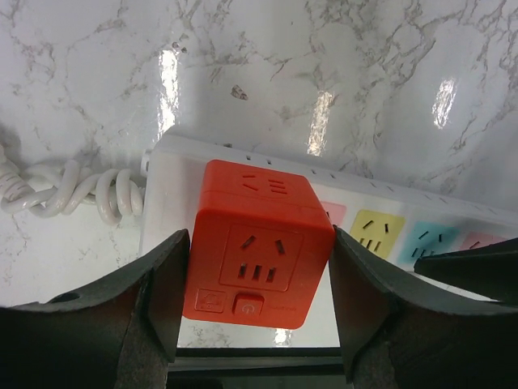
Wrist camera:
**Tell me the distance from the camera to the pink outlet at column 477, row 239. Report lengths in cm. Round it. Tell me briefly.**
Somewhere near 22 cm.

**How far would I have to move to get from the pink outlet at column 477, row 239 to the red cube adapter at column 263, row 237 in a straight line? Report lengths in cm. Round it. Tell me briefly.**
approx 18 cm

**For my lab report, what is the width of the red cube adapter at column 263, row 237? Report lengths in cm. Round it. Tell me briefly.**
It measures about 6 cm.

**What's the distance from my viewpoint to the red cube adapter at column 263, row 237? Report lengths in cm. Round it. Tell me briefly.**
Approximately 12 cm.

